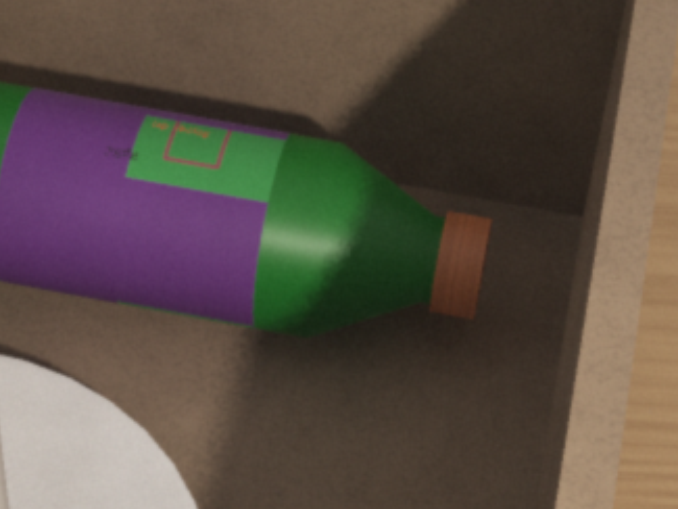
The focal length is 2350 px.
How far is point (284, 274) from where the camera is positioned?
0.669m

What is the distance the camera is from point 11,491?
65.7 cm

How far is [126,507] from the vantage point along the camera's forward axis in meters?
0.646

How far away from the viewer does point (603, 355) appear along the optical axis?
19.31 inches

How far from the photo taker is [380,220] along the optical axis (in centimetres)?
67.5

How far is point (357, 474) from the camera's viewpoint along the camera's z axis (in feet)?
2.212

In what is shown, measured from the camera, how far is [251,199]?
0.668 meters
